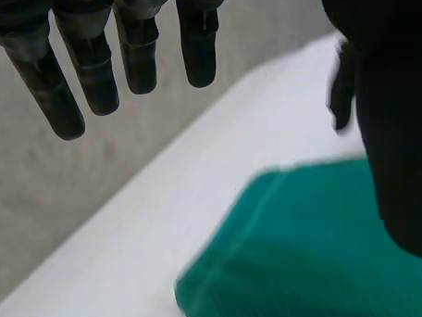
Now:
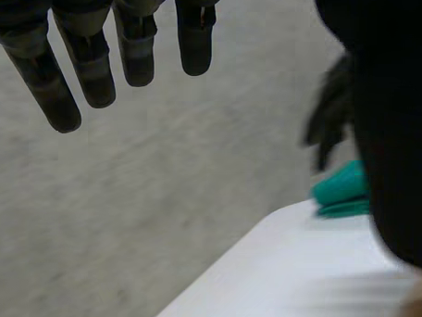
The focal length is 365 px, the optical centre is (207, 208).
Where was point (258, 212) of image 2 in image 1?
[238, 70]
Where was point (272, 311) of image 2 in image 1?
[248, 152]
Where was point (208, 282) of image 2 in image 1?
[189, 137]
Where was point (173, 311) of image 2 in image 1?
[157, 164]
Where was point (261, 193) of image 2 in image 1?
[241, 49]
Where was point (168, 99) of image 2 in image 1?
out of view
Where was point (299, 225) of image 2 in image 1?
[278, 79]
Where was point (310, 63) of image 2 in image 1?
out of view
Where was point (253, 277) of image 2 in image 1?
[231, 128]
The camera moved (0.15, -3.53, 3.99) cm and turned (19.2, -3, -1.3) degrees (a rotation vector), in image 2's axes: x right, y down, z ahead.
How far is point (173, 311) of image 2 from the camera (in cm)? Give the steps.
Match in image 1: (157, 164)
Lens distortion: small
Without the rotation = (157, 164) rotated by (-19.2, 3, 1.3) degrees = (176, 287)
Shift in y = 287 - 311 = -24 px
Pixels from centre = 287 - 208 = 79 px
Depth = (focal length * move down - pixels from centre * move ahead) / shift = (365 * (-3.53) - 79 * 3.99) / (-24) = (-1288.45 - 315.21) / (-24) = -1603.66 / (-24) = 66.8 cm
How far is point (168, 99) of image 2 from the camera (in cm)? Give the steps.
Match in image 1: out of view, so can't triangulate
Estimated depth ~ 82.9 cm
